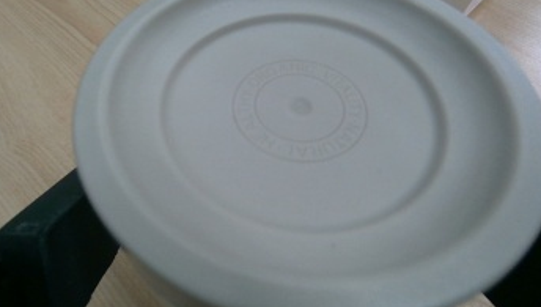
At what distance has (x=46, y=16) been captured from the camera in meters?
0.20

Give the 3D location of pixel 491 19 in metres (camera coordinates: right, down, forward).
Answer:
(0.136, -0.083, 0.220)

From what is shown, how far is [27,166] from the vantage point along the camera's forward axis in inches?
5.70

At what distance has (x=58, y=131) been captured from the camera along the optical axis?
156 mm

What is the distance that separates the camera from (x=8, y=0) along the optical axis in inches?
8.34

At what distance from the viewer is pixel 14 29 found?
0.643 ft

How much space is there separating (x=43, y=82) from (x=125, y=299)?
126 mm

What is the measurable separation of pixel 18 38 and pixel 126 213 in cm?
20.5

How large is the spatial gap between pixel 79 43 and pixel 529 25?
0.27 metres

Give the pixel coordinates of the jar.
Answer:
[313, 144]

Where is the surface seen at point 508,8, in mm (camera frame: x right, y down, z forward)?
(151, -92, 227)

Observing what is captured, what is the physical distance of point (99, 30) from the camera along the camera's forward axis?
19.8cm

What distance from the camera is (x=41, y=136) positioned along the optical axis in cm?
15.4

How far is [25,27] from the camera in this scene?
0.20 meters
